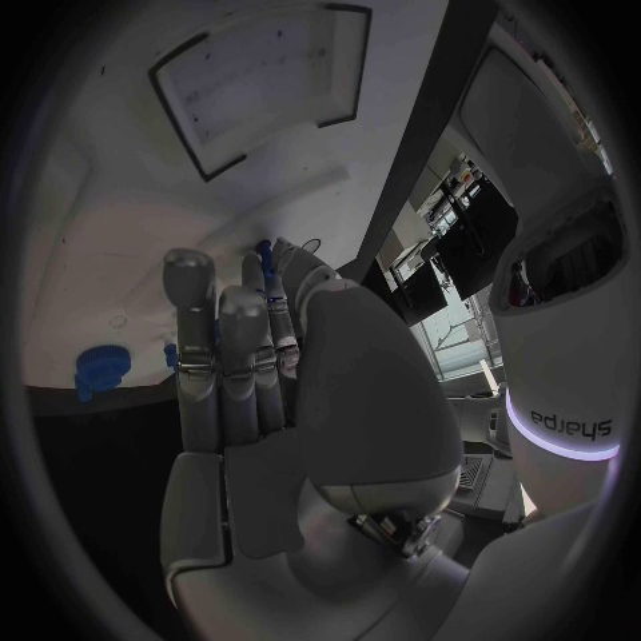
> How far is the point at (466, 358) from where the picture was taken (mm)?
approx. 2851 millimetres
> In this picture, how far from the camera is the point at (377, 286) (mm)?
approx. 1396 millimetres
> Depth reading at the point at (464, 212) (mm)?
approx. 675 millimetres
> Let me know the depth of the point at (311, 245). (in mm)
approx. 162 millimetres
